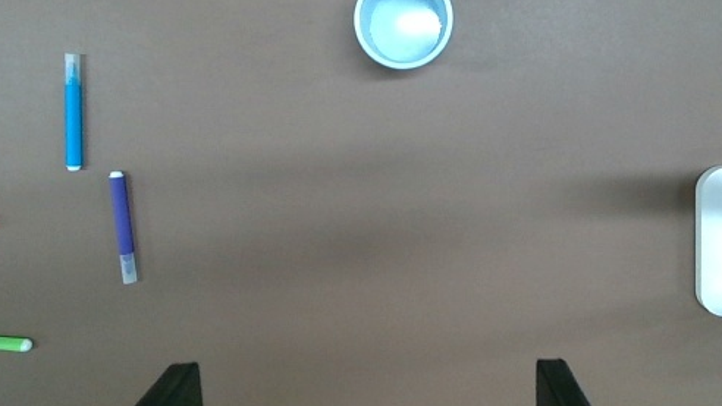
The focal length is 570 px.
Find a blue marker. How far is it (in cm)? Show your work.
Position in the image: (118, 182)
Endpoints: (116, 172), (131, 284)
Span in the image = sqrt((131 - 116)^2 + (284 - 172)^2) = 113 px
Real span: about 13.4 cm
Distance = focal length * real span / span in the image = 570 * 13.4 / 113 = 67.6 cm
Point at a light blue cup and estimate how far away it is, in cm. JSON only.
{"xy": [401, 8], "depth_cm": 60.6}
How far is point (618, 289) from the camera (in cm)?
64.6
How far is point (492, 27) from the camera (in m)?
0.61
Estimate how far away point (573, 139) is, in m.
0.62
